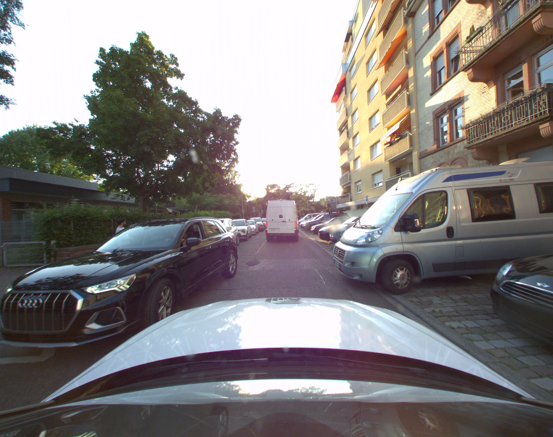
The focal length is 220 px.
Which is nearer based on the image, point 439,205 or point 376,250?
point 376,250

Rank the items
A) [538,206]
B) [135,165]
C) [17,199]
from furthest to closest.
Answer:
[17,199]
[135,165]
[538,206]

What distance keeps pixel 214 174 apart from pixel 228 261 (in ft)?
42.4

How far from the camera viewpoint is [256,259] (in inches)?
326

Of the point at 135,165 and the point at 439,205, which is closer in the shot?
the point at 439,205

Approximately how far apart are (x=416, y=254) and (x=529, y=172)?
9.26 feet

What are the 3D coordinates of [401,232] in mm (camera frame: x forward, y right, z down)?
(4289, 2472, 263)

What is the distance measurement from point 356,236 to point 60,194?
59.1 ft

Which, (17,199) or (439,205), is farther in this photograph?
(17,199)

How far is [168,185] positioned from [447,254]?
13572mm

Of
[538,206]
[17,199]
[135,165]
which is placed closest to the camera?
[538,206]

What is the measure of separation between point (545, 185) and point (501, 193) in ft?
2.43

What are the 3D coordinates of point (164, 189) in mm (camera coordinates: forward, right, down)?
(15538, -7934, -2050)

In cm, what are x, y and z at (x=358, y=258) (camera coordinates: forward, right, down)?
(441, 166, 79)

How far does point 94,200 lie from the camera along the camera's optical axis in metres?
17.5

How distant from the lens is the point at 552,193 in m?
4.19

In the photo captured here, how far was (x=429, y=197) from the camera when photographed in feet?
15.9

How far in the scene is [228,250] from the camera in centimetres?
546

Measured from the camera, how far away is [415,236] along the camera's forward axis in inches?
168

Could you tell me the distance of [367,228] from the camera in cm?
477

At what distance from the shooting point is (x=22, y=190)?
12.0m

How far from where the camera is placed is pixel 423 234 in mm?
4255

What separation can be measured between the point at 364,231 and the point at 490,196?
283cm
